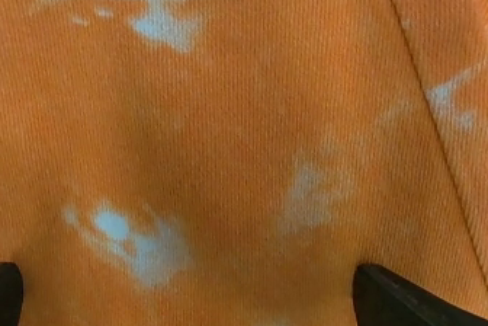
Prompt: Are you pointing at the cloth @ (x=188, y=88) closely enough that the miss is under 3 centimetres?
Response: no

